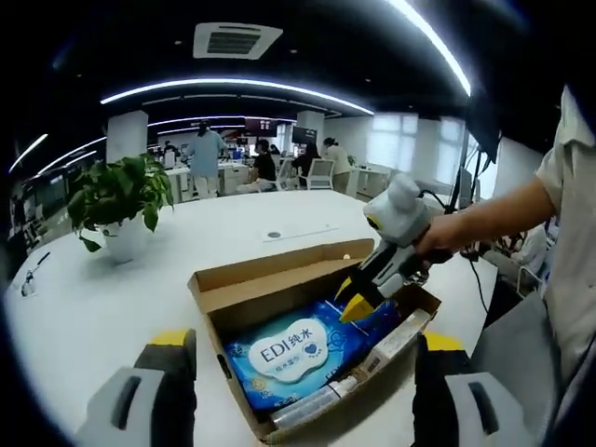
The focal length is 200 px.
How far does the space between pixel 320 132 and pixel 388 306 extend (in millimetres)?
6517

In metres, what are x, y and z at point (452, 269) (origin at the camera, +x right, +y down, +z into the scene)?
(0.461, 0.086, 0.496)

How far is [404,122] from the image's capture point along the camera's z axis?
149.95 inches

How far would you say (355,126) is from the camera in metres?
5.01

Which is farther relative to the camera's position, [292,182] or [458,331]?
[292,182]

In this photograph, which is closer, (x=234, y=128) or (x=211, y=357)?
(x=211, y=357)

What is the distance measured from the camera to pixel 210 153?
224.3 centimetres

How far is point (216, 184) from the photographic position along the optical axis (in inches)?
101.07

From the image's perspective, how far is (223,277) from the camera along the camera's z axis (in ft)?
1.14

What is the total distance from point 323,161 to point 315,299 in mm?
2920

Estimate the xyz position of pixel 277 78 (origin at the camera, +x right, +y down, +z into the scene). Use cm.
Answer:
(-62.5, -342.2, 300.3)

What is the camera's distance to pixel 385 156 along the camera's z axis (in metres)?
4.48

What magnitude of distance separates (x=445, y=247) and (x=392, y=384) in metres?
0.20

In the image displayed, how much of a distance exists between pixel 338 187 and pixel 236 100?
377.5cm

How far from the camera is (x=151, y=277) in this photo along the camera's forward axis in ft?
1.16

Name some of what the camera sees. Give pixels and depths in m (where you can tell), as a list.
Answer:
- open cardboard shoe box (233,284): 0.354 m
- soft blue wipes pack (284,358): 0.213 m
- table (84,308)
- potted plant (121,200)
- long white packet (376,354): 0.199 m

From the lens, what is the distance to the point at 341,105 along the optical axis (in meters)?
4.47

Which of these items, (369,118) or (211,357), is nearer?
(211,357)
